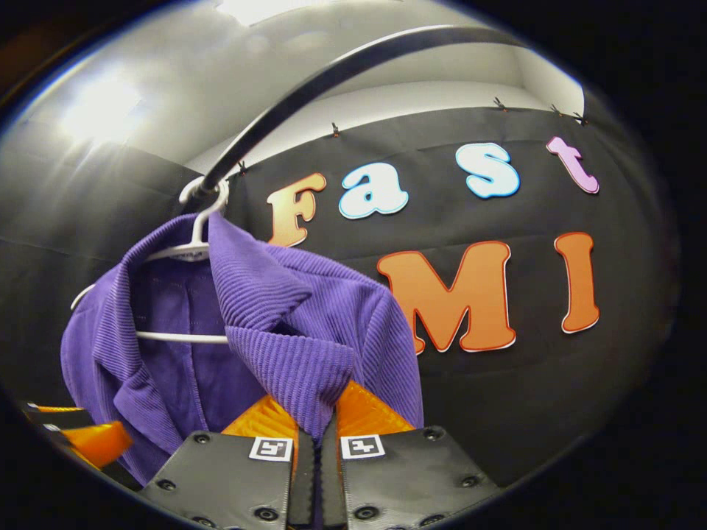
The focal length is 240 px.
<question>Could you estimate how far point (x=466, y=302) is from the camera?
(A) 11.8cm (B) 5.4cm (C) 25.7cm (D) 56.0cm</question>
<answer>(D)</answer>
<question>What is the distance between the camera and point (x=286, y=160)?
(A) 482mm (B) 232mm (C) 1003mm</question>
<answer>(C)</answer>
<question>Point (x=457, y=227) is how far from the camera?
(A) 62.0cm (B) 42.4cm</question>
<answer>(A)</answer>
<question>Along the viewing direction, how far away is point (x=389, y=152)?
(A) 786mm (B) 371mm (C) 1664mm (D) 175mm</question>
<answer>(A)</answer>
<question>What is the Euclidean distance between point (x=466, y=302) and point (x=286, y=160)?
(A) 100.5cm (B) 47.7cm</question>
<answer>(A)</answer>
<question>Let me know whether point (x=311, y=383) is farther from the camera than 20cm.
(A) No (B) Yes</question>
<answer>(A)</answer>
